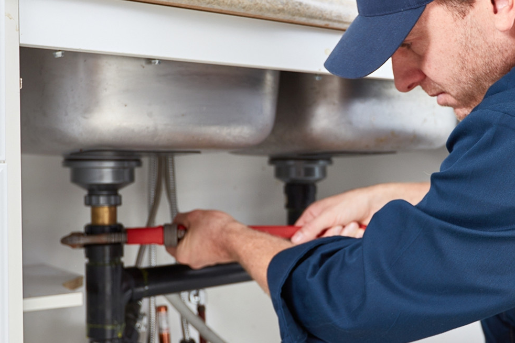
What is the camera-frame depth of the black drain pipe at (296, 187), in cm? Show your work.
Edges: (292, 157), (292, 224)
Real size across the view ≈ 12.6 cm
Size in pixels = 224 - 157 = 67 px
Focal length ≈ 640 px
Distance from the camera = focal length * real size / size in pixels = 640 * 12.6 / 67 = 120.4 cm
